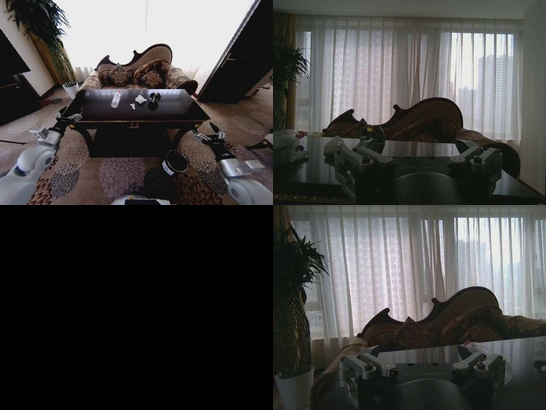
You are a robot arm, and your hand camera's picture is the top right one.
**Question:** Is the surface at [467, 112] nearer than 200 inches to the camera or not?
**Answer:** yep

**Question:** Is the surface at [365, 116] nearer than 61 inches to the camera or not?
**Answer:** nope

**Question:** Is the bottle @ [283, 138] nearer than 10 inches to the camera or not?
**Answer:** nope

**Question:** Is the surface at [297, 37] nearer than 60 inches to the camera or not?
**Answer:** nope

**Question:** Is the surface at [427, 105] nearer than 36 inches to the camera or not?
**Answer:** nope

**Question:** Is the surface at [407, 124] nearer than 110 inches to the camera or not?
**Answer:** yep

